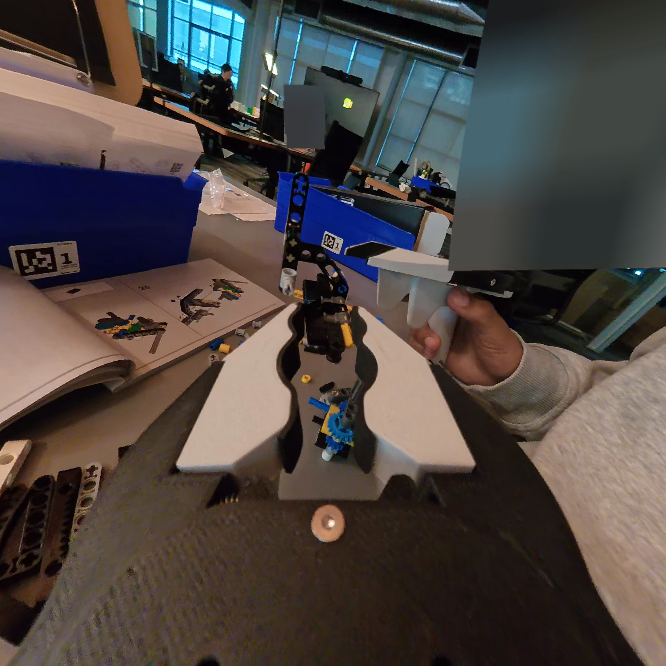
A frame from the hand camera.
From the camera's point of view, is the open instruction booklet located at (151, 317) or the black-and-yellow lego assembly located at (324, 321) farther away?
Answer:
I think the open instruction booklet.
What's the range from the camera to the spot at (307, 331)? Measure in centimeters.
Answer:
Estimated at 13.4 cm.
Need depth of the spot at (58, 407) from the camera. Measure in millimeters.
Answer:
It's roughly 165 mm from the lens.
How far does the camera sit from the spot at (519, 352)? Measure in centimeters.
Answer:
About 25.4 cm from the camera.
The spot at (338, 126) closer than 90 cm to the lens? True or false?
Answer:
False.
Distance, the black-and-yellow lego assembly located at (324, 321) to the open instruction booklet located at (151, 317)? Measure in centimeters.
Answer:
18.7 cm or so.
